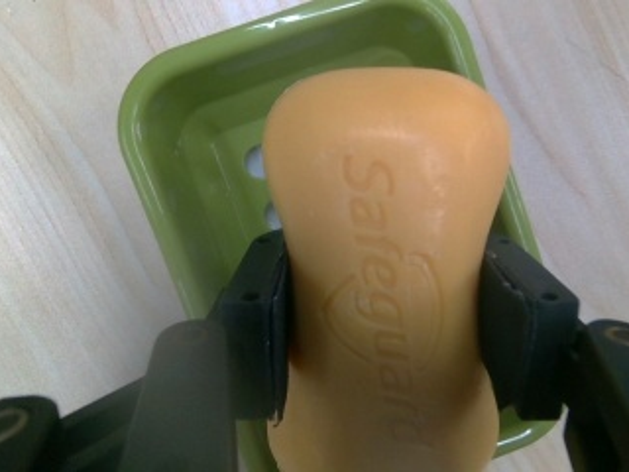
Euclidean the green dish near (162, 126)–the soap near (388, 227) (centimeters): 7.1
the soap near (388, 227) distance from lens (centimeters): 7.5
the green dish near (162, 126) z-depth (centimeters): 11.4
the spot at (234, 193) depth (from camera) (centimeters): 13.6
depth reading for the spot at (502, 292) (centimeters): 7.6
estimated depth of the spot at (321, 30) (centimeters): 11.2
